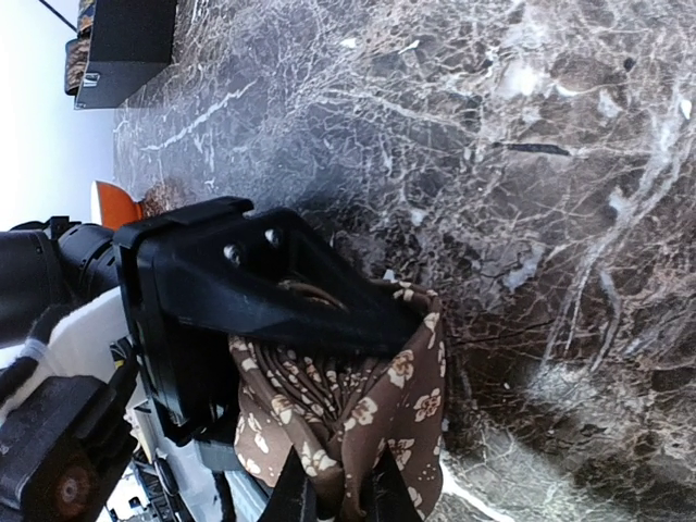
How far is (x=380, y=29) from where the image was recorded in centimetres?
11.0

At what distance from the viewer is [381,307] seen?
0.110 m

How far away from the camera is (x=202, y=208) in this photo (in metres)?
0.136

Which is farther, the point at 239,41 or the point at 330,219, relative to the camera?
the point at 239,41

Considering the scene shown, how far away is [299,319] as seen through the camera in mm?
97

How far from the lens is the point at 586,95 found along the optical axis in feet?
0.224

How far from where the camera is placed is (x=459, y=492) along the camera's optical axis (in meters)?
0.113

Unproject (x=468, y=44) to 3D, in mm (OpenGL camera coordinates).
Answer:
(37, 62, -89)

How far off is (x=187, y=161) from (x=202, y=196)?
4.1 cm

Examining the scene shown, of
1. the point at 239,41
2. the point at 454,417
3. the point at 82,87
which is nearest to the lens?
the point at 454,417

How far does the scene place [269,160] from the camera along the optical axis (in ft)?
0.566

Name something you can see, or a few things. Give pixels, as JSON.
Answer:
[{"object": "brown tie", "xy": [359, 402]}]

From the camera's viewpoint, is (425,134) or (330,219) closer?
(425,134)

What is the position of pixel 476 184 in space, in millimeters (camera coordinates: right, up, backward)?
(38, 21, -96)

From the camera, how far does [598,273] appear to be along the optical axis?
7.4 centimetres

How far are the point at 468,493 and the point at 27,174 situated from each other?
0.766 meters

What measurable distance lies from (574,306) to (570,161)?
3.5cm

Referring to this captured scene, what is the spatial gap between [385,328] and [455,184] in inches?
1.79
